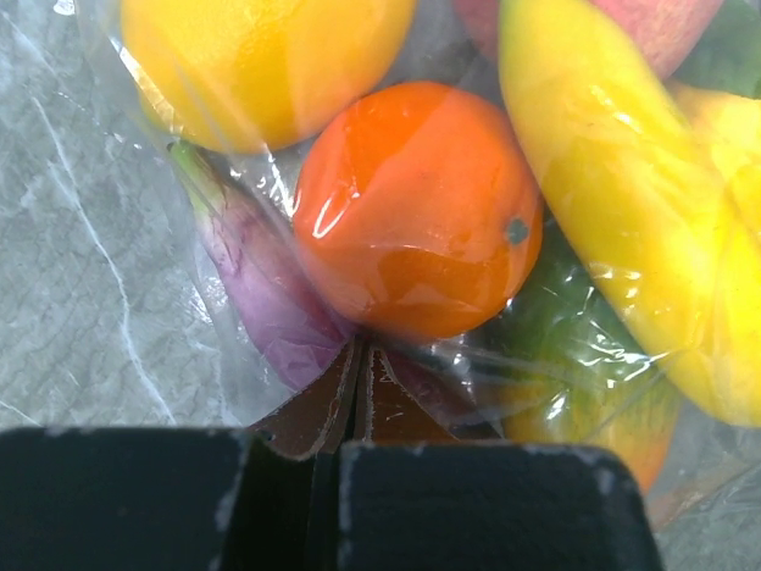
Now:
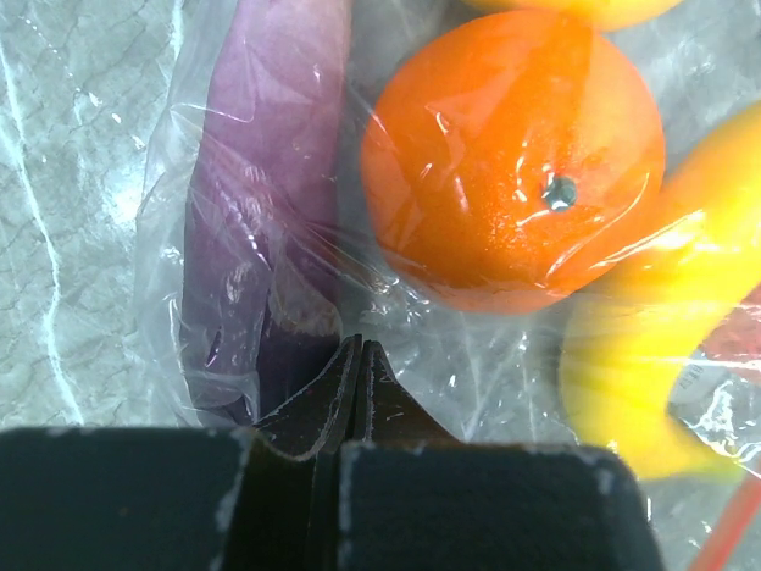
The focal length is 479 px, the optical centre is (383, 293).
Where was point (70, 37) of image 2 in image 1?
[91, 95]
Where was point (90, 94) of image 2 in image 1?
[115, 134]
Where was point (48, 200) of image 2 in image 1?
[103, 228]
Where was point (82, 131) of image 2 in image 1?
[115, 164]
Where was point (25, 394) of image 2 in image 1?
[121, 399]
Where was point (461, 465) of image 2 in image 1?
on the gripper
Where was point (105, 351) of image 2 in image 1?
[174, 346]
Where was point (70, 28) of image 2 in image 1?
[90, 88]
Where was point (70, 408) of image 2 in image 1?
[158, 403]
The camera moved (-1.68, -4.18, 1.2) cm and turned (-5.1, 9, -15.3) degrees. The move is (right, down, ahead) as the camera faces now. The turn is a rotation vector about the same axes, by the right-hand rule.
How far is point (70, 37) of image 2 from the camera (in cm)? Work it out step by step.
Same point in image 1: (91, 95)
Lens distortion: small
Corrected for the turn = (91, 95) rotated by (5.1, -9, 15.3) degrees = (40, -77)
Parallax in y = -77 − 37 = -114 px
Pixels from centre = -77 − 293 = -370 px
Depth = (focal length × move down − pixels from centre × move ahead) ÷ parallax = (479 × (-4.18) − (-370) × 1.2) ÷ (-114) = (-2002.22 − (-444)) ÷ (-114) = -1558.22 ÷ (-114) = 13.7 cm
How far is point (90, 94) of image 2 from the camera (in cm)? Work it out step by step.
Same point in image 1: (115, 134)
Lens distortion: small
Corrected for the turn = (115, 134) rotated by (5.1, -9, 15.3) degrees = (60, -21)
Parallax in y = -21 − 94 = -115 px
Pixels from centre = -21 − 293 = -314 px
Depth = (focal length × move down − pixels from centre × move ahead) ÷ parallax = (479 × (-4.18) − (-314) × 1.2) ÷ (-115) = (-2002.22 − (-376.8)) ÷ (-115) = -1625.42 ÷ (-115) = 14.1 cm
